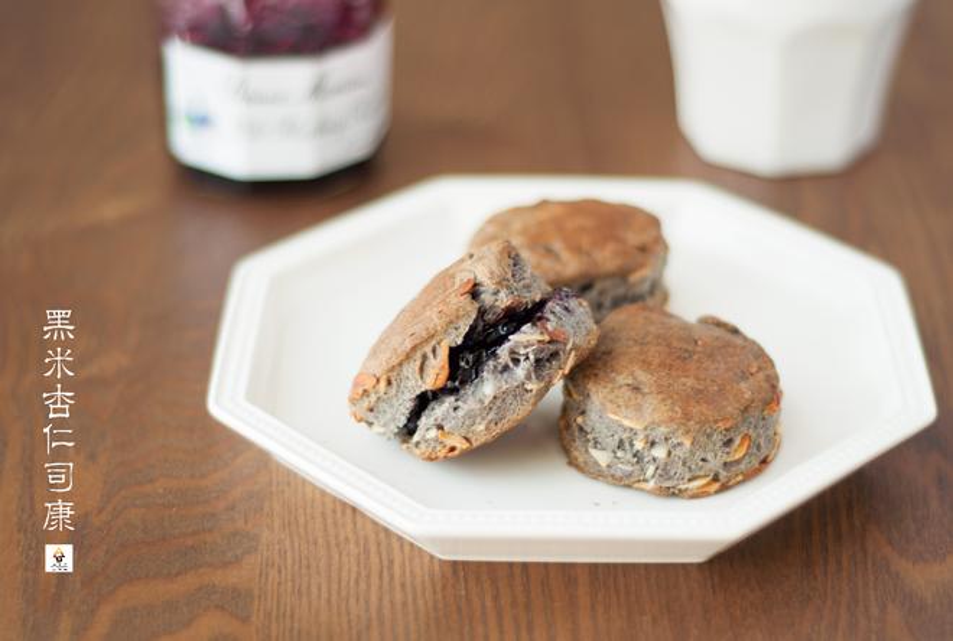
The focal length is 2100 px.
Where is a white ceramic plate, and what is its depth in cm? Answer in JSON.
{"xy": [526, 471], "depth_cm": 56.2}
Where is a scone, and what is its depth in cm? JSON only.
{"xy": [470, 354], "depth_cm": 54.3}
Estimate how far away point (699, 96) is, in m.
0.73
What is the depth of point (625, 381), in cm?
55.0
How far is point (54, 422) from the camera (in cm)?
60.7
